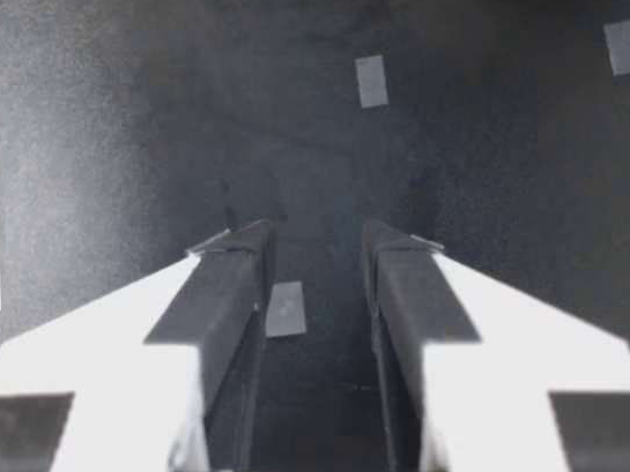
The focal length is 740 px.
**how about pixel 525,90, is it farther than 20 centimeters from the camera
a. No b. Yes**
b

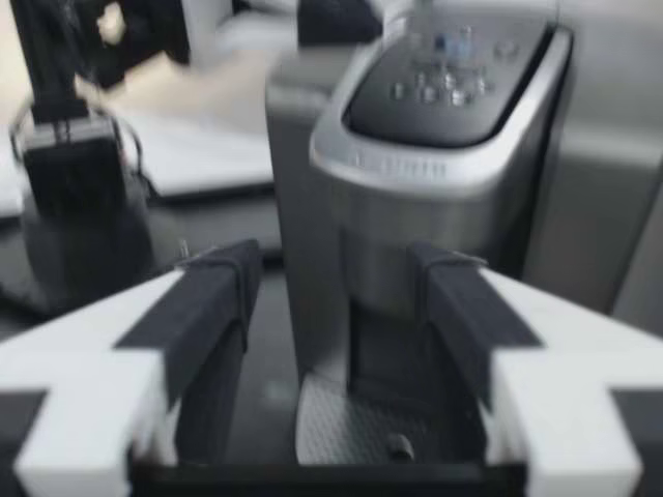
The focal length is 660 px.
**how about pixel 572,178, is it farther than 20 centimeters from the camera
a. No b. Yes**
b

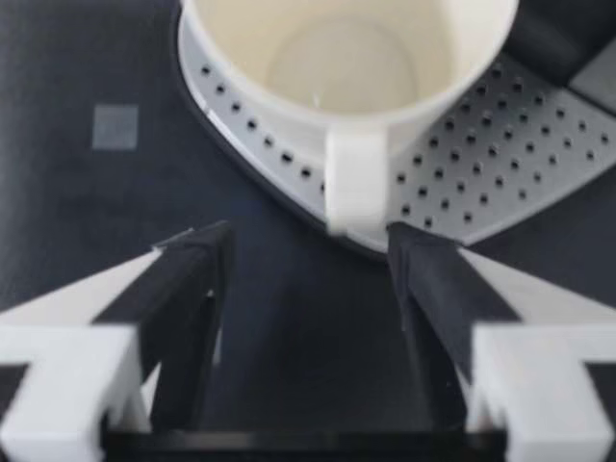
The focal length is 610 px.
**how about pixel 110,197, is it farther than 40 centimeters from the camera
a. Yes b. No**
b

